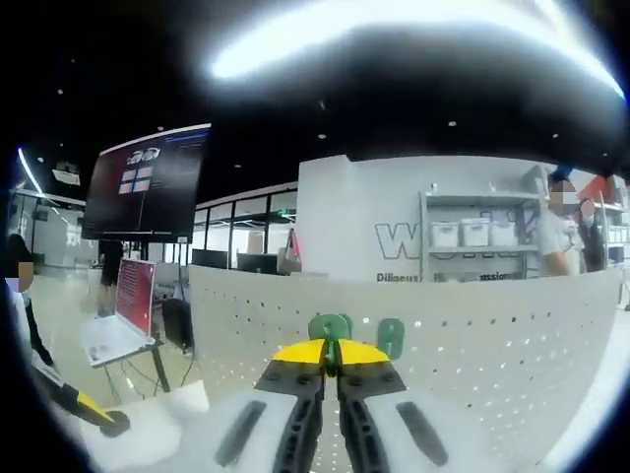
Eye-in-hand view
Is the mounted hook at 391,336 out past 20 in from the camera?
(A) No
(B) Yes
(A) No
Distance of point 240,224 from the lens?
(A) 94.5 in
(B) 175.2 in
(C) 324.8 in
(B) 175.2 in
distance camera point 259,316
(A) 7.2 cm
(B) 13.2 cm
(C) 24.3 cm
(C) 24.3 cm
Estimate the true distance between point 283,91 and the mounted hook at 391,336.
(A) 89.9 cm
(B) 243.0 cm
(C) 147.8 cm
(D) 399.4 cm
(B) 243.0 cm
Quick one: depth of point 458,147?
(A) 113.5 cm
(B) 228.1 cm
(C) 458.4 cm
(B) 228.1 cm
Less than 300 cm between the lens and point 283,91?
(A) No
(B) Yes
(B) Yes
